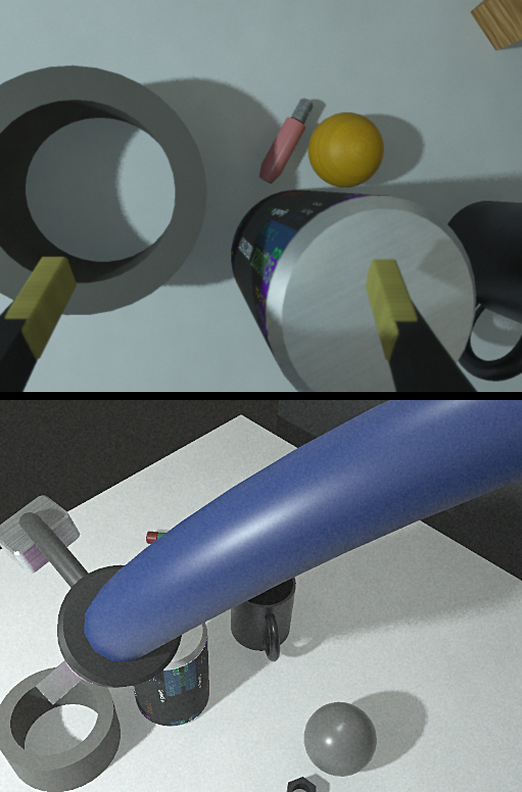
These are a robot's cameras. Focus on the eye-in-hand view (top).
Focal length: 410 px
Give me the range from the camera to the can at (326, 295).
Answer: 12.6 cm
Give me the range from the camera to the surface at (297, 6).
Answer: 23.3 cm
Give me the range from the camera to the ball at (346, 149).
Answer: 20.1 cm
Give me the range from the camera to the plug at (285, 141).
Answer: 22.2 cm
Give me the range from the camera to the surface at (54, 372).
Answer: 21.6 cm
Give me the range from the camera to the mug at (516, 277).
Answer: 19.4 cm
